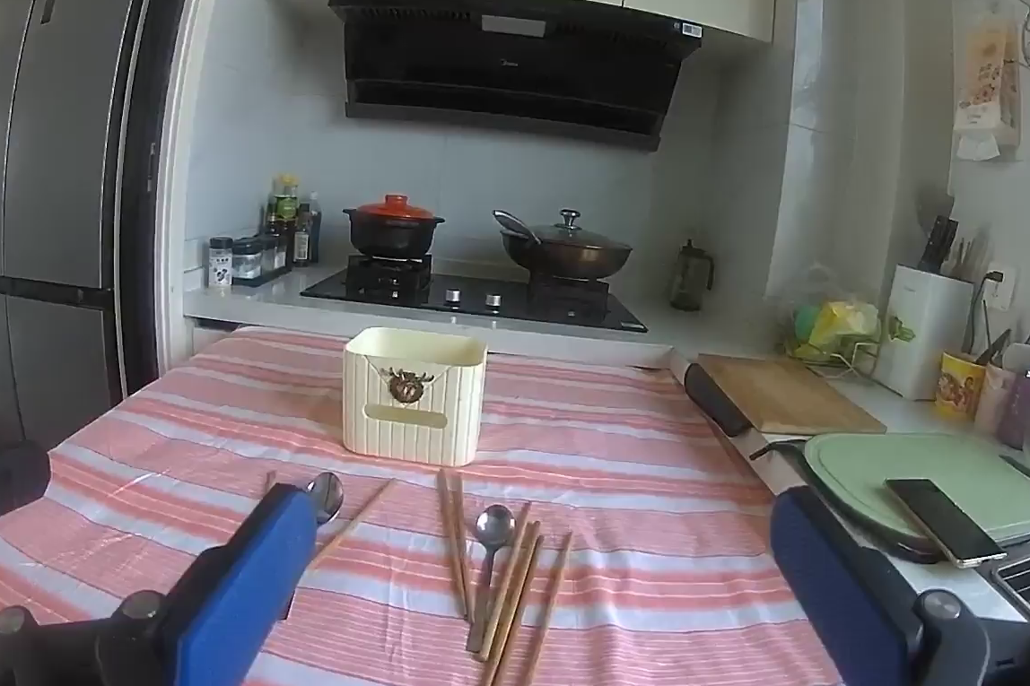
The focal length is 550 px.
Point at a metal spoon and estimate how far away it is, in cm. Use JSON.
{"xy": [497, 523], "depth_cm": 49.6}
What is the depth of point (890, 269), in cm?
98.5
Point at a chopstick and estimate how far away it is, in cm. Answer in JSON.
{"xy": [567, 547], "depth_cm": 49.4}
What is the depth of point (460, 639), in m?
0.358
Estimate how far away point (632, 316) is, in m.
1.286
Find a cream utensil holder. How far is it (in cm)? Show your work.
Pixel: (413, 389)
Edge pixels: (342, 387), (480, 404)
Span in pixels = √((480 − 342)² + (404 − 387)²) = 139 px
Physical span ≈ 16.1 cm
Distance = focal length × physical span ÷ span in pixels = 550 × 16.1 ÷ 139 = 63.7 cm
